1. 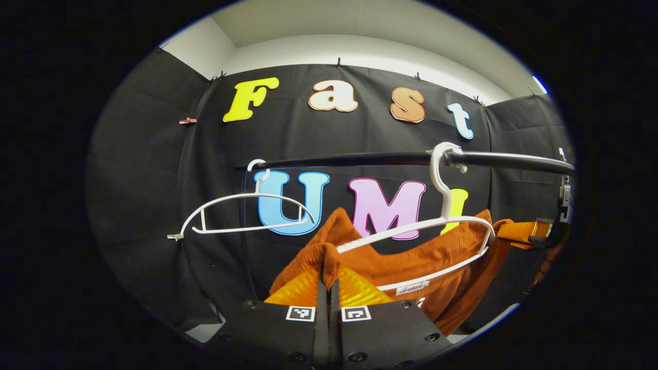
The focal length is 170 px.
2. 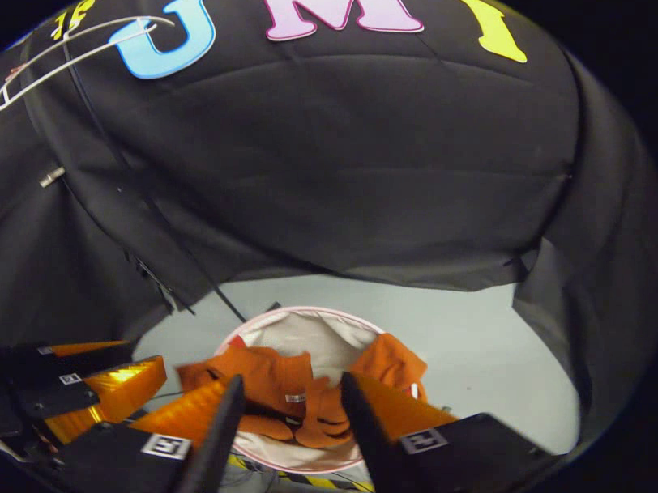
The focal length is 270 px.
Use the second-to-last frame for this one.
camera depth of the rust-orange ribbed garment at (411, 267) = 0.167 meters
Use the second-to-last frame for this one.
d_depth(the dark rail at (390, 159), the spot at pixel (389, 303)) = 0.122 meters
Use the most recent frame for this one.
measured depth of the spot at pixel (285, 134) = 0.582 meters
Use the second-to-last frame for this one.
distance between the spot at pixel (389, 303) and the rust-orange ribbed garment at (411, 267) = 0.134 meters
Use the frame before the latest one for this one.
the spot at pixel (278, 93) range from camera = 0.685 meters
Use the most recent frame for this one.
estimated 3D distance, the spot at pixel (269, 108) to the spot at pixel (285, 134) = 0.087 meters
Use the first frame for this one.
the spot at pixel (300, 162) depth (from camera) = 0.279 meters
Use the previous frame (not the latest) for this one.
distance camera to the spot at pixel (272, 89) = 0.683 meters
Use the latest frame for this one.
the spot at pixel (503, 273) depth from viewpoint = 0.993 meters
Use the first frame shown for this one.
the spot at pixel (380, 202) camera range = 0.651 meters
